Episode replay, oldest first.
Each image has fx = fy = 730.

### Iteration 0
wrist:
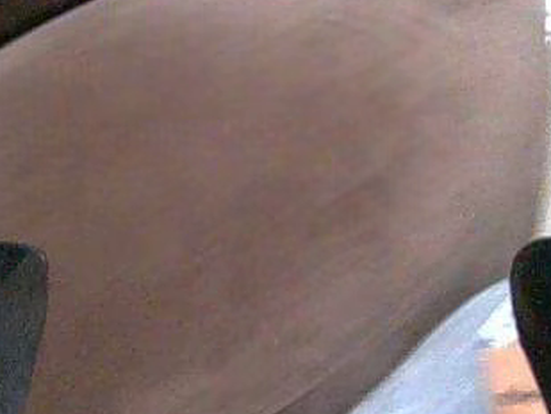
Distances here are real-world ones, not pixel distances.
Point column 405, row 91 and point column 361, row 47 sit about 2.3 inches from each other.

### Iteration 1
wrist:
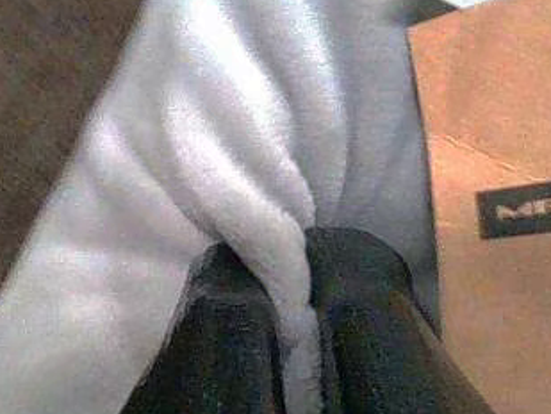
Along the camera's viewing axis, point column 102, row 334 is 4.3 inches out.
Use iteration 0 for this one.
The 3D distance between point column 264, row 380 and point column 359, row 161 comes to 6.0 inches.
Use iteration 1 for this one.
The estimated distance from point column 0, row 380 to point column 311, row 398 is 2.3 inches.
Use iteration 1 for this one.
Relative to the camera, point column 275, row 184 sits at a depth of 3.7 inches.
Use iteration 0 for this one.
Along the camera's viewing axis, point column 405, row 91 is 19.9 inches out.
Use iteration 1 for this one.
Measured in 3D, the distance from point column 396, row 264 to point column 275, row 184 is 0.8 inches.
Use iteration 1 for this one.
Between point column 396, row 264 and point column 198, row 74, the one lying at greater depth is point column 198, row 74.
